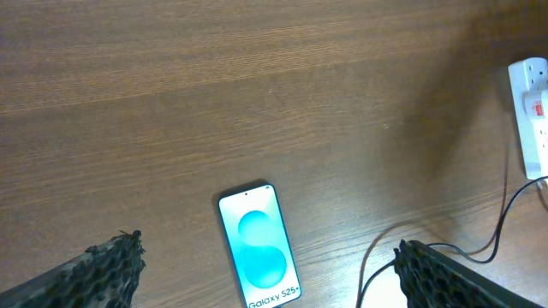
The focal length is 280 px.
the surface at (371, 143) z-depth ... 407 mm
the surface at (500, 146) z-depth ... 472 mm
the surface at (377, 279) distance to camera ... 404 mm
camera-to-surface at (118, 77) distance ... 324 mm
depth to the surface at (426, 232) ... 428 mm
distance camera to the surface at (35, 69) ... 303 mm
